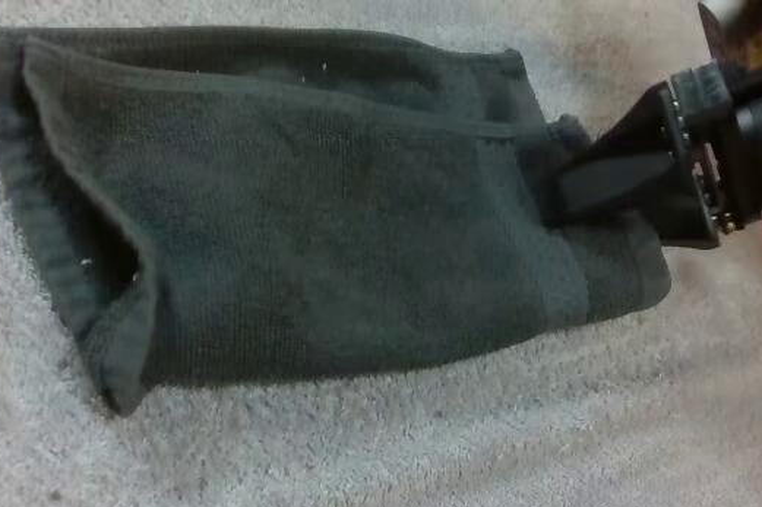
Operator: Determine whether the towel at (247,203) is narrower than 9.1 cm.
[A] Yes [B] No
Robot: B
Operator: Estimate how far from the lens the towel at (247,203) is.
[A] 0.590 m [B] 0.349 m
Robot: B
